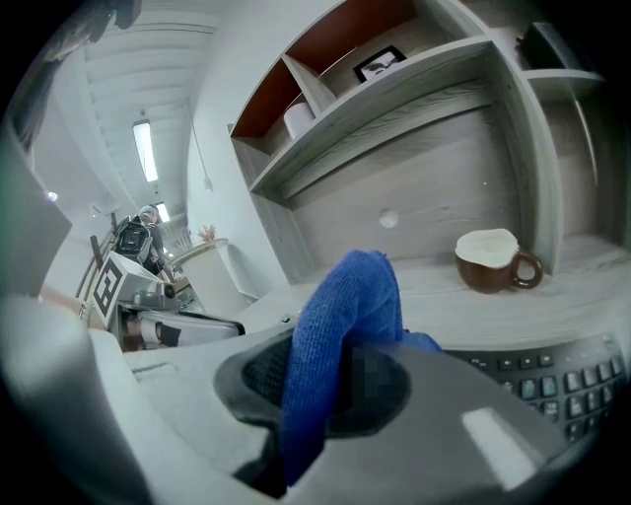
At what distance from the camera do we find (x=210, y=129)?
812 millimetres

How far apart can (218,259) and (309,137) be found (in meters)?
1.053

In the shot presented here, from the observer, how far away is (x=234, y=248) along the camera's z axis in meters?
1.303

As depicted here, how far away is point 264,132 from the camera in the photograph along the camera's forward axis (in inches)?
17.28

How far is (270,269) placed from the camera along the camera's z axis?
0.988 m

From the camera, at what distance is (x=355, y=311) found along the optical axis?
3.38 inches

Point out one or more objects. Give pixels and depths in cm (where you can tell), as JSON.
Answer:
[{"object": "white roll", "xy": [298, 121], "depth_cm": 26.8}, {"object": "brown mug", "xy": [493, 259]}, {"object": "blue cloth", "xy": [345, 317], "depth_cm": 8.1}]

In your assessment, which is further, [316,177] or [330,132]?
[316,177]

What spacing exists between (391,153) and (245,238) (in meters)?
1.067

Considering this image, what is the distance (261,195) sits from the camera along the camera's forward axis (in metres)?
0.451

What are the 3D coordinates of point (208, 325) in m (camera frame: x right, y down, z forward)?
(-0.097, 0.066, 0.108)

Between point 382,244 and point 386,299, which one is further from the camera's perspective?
point 382,244

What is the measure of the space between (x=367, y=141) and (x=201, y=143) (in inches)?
62.62

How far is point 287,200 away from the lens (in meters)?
0.523

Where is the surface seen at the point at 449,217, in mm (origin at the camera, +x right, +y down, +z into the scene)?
(286, -74, 256)

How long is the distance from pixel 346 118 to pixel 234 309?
126.2cm

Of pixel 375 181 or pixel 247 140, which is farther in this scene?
pixel 247 140

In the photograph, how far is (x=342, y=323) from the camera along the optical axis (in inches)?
3.10
